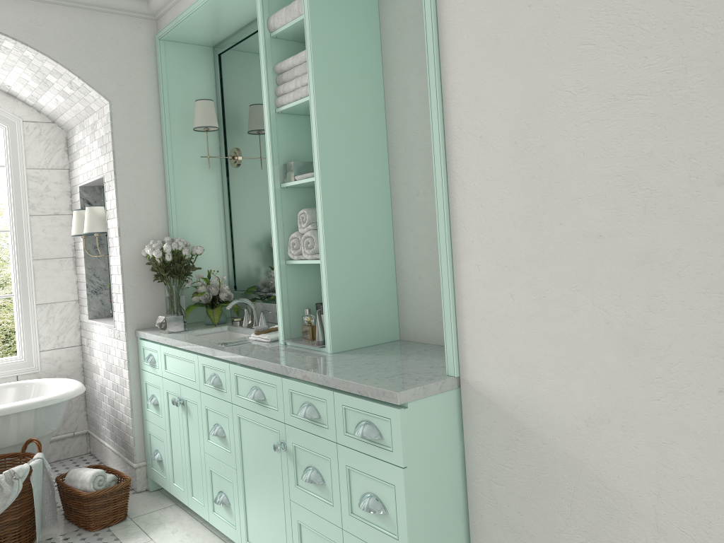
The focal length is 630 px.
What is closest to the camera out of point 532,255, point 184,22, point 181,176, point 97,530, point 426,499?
point 532,255

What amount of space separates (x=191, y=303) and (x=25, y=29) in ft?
6.97

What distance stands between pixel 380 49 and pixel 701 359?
222 cm

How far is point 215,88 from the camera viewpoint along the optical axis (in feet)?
15.7

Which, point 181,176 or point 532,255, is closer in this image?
point 532,255

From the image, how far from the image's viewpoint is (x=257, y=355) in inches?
122

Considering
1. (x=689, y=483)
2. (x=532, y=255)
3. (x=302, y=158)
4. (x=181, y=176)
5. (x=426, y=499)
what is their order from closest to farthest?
1. (x=689, y=483)
2. (x=532, y=255)
3. (x=426, y=499)
4. (x=302, y=158)
5. (x=181, y=176)

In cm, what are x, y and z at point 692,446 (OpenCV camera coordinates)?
(90, 55, 172)

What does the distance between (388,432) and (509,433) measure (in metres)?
0.43

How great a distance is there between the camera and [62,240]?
526cm

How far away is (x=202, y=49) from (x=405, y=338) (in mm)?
2836

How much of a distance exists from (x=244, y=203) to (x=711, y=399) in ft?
11.4

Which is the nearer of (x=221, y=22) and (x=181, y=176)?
(x=221, y=22)

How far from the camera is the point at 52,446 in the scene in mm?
5169

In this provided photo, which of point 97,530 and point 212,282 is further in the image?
point 212,282

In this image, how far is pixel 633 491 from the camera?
1859mm

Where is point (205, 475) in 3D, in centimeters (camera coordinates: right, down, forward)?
(-90, 133, 361)

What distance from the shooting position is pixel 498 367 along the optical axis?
224 cm

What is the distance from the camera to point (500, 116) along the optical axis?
216cm

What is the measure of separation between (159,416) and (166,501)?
594mm

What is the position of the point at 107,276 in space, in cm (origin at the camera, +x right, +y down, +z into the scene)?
(-212, 26, 520)

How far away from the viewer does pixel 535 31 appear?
2.03 m

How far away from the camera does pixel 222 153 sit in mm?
4759
